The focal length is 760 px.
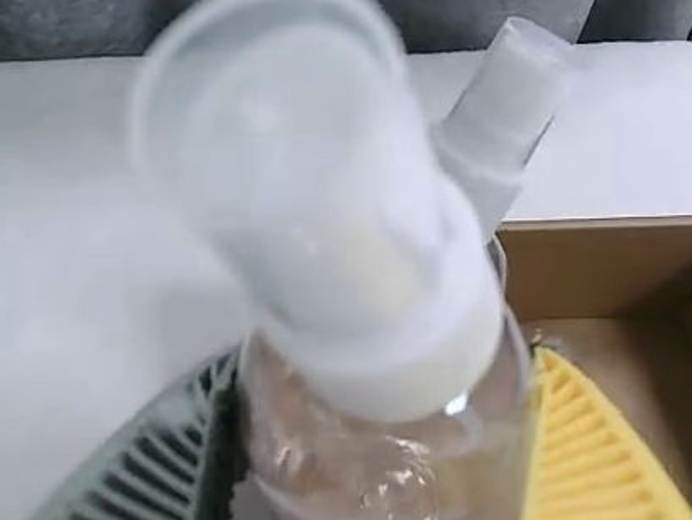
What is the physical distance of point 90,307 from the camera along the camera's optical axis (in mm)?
295

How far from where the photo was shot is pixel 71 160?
0.358 meters

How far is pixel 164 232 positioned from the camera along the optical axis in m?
0.326

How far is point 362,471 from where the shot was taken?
4.23 inches

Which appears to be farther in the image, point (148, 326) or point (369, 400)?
point (148, 326)

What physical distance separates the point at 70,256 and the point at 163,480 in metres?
0.236

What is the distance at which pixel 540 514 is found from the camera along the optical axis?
9.5 cm

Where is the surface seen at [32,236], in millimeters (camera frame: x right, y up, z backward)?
(-132, 10, -322)

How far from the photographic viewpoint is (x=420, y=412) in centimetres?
10.2

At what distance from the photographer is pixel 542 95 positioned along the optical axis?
162 millimetres

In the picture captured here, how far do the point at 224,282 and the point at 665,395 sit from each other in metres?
0.175

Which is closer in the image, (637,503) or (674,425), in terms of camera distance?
(637,503)

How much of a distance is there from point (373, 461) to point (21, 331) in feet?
0.717

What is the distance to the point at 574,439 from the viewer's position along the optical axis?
10.6cm

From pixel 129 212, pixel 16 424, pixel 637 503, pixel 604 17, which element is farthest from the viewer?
pixel 604 17

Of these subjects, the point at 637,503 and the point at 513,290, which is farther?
the point at 513,290

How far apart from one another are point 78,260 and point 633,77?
0.314 meters

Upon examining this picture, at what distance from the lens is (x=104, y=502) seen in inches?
3.74

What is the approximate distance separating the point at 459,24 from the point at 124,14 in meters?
0.181

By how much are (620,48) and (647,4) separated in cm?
3.0

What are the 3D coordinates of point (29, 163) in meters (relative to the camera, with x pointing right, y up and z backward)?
(-0.147, 0.045, -0.355)

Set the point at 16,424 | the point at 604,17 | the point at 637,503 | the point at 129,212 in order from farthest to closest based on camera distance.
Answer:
the point at 604,17 → the point at 129,212 → the point at 16,424 → the point at 637,503

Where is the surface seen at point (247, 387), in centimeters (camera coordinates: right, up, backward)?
(-1.5, -2.0, -11.7)
